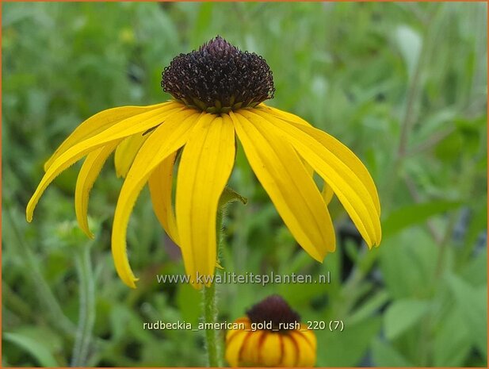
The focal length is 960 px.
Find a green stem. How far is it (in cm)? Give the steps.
Position in the image: (211, 332)
Endpoints: (208, 286), (215, 367)
Size in pixels = sqrt((215 - 208)^2 + (367 - 286)^2) = 81 px
Physical size ≈ 1.4 cm
Distance from the camera = focal length * physical size / size in pixels = 960 * 1.4 / 81 = 16.6 cm
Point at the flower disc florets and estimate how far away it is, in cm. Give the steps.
Position in the image: (219, 78)
Endpoints: (162, 76), (273, 79)
Size in pixels = sqrt((273 - 162)^2 + (79 - 76)^2) = 111 px
Physical size ≈ 1.9 cm
Distance from the camera = focal length * physical size / size in pixels = 960 * 1.9 / 111 = 16.4 cm
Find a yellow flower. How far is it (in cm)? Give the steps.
Position in the image: (209, 160)
Endpoints: (59, 146), (368, 174)
Size in pixels = sqrt((368 - 59)^2 + (174 - 146)^2) = 310 px
Physical size ≈ 4.9 cm
Distance from the camera = focal length * physical size / size in pixels = 960 * 4.9 / 310 = 15.2 cm
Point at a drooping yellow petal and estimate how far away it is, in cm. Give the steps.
Position in the image: (140, 177)
Endpoints: (118, 274), (180, 112)
Size in pixels = sqrt((180 - 118)^2 + (274 - 112)^2) = 173 px
Physical size ≈ 2.7 cm
Distance from the camera = focal length * physical size / size in pixels = 960 * 2.7 / 173 = 15.0 cm
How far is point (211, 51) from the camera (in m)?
0.171
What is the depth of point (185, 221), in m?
0.139
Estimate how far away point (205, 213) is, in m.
0.139
